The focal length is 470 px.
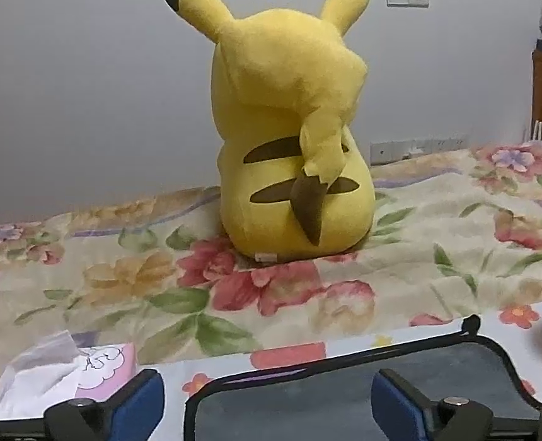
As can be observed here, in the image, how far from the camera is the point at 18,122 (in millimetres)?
1506

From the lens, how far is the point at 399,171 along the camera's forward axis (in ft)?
3.152

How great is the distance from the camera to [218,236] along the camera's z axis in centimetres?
78.0

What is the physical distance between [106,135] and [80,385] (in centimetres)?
139.0

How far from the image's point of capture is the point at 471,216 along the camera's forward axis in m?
0.780

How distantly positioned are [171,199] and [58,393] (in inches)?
24.52

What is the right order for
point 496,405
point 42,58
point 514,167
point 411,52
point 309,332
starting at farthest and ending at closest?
point 411,52 → point 42,58 → point 514,167 → point 309,332 → point 496,405

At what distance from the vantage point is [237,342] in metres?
0.526

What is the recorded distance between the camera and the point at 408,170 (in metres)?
0.964

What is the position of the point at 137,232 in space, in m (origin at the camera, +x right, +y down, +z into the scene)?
(-0.243, 0.019, 0.829)

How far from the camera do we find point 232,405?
391 millimetres

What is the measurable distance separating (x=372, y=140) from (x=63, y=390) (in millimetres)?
1605

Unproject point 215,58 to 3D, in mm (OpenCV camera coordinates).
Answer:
(-81, -237, 656)

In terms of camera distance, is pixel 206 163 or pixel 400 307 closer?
pixel 400 307

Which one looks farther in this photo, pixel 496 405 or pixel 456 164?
pixel 456 164

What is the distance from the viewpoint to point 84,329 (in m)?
0.572

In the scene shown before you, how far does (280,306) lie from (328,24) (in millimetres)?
434
